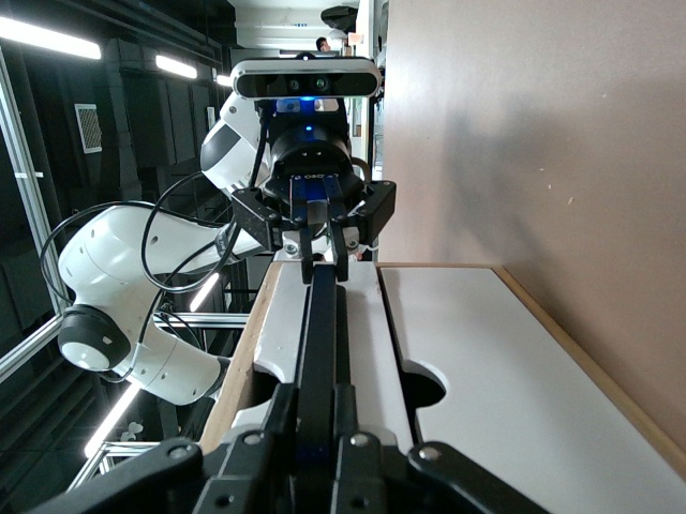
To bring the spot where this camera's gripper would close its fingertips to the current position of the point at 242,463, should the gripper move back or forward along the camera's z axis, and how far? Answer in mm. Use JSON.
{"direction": "back", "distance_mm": 57}

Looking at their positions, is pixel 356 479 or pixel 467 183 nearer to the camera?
pixel 356 479

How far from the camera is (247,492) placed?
90 mm

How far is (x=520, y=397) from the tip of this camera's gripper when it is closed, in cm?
9.7

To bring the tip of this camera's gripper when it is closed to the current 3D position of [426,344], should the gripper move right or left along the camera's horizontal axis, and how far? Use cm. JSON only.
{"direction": "right", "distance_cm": 5.6}

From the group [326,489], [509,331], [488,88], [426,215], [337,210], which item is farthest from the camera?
[426,215]

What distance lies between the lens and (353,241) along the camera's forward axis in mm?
273

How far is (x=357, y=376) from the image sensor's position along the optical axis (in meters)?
0.19

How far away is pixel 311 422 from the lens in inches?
5.22

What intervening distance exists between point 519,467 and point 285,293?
174mm

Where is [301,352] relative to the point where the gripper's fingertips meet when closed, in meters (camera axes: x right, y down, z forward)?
(-0.009, -0.017, 0.024)

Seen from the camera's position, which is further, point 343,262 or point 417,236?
point 417,236

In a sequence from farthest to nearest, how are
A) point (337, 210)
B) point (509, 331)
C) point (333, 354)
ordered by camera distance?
point (337, 210) > point (509, 331) > point (333, 354)

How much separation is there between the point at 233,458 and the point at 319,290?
11.5 centimetres

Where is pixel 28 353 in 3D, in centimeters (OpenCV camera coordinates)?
(-100.4, 30.1, 129.9)

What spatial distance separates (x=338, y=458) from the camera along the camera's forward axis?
0.11 m

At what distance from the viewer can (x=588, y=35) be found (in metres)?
0.24

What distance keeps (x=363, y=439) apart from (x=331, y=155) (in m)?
0.24

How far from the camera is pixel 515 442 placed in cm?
16.6

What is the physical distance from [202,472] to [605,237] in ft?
0.76

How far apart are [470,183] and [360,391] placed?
1.126ft

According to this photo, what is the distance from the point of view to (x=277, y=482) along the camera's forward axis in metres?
0.12

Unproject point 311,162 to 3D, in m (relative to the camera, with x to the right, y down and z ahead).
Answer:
(-0.027, -0.074, 0.320)

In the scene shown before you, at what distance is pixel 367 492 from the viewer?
3.56 inches

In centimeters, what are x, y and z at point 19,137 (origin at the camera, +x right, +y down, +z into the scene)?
(-102.7, -38.2, 129.4)

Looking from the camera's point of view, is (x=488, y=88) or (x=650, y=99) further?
(x=488, y=88)

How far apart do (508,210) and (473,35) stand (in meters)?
0.22
